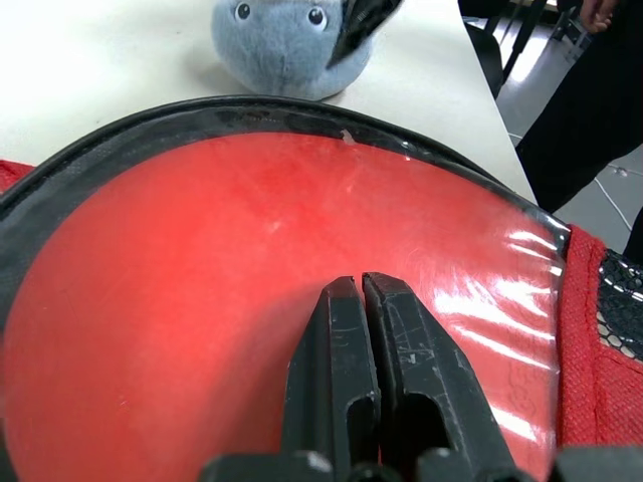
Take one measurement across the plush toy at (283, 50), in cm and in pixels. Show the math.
Physical span ≈ 7.2 cm
Edges: (217, 50), (370, 50)
Apparent span = 370 - 217 = 153 px
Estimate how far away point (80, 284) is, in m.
0.097
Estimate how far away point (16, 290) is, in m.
0.093
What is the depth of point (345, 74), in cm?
18.9
